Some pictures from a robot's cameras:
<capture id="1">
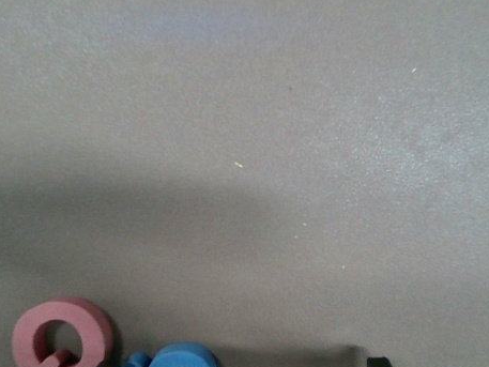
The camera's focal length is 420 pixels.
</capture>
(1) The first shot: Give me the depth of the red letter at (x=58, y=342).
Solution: ~15.3 cm
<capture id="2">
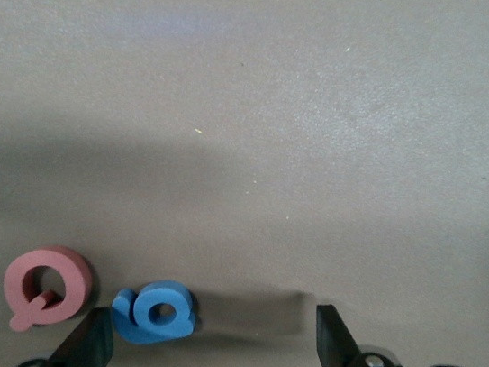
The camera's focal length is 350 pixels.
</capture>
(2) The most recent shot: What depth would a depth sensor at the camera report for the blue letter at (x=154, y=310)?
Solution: ~14.9 cm
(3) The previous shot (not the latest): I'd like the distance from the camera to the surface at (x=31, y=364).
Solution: ~14.6 cm
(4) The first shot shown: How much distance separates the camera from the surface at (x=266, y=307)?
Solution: ~14.9 cm
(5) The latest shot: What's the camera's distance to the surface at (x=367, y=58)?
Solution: ~14.7 cm
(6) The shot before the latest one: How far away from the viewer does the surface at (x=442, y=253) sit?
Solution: ~14.6 cm
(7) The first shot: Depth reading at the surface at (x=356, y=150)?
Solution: ~14.8 cm
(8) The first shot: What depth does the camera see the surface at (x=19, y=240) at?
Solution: ~15.4 cm
